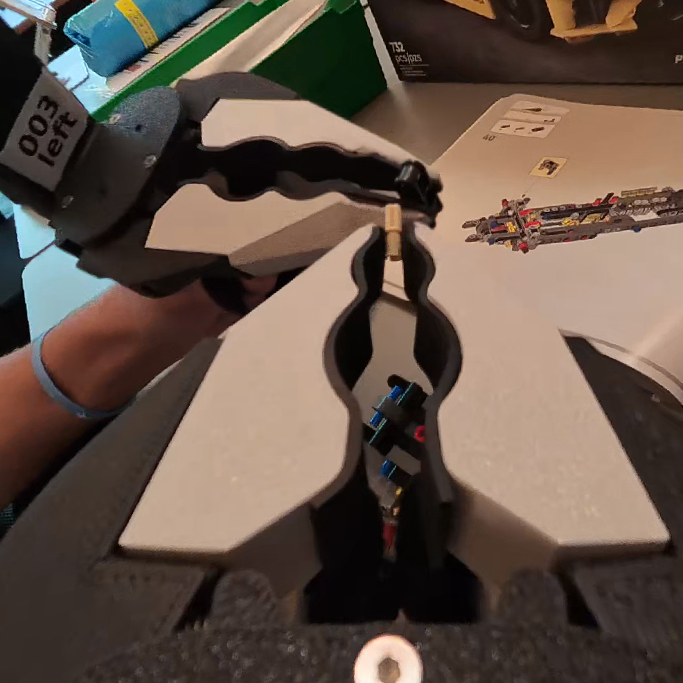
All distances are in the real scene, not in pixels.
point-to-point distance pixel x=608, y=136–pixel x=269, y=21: 31.6 cm.
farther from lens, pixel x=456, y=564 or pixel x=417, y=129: Pixel x=417, y=129.
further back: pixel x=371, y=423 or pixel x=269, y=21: Pixel x=269, y=21.
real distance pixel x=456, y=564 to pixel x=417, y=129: 37.8 cm.
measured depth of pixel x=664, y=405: 24.2 cm.
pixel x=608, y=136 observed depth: 35.9 cm.
